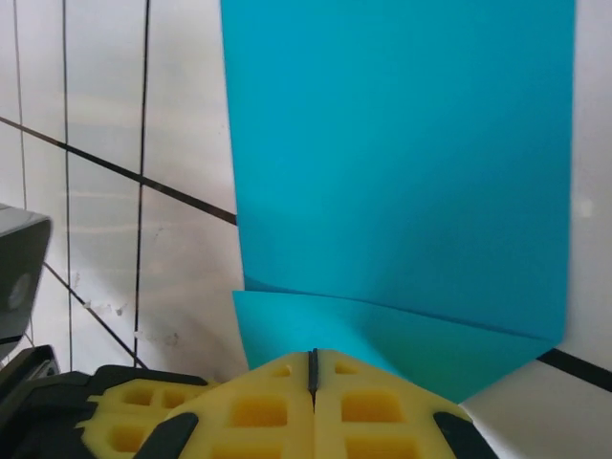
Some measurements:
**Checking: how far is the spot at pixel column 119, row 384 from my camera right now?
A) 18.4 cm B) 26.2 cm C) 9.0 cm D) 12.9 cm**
D) 12.9 cm

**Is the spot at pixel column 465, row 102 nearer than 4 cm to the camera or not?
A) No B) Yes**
A) No

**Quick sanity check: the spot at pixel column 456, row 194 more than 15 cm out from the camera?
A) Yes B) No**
B) No

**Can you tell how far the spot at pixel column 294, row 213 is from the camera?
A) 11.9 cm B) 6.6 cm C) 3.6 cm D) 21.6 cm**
A) 11.9 cm

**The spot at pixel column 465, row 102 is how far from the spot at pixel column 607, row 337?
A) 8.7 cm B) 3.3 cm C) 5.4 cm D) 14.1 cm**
C) 5.4 cm

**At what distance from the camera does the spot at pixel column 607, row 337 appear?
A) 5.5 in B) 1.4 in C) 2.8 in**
C) 2.8 in

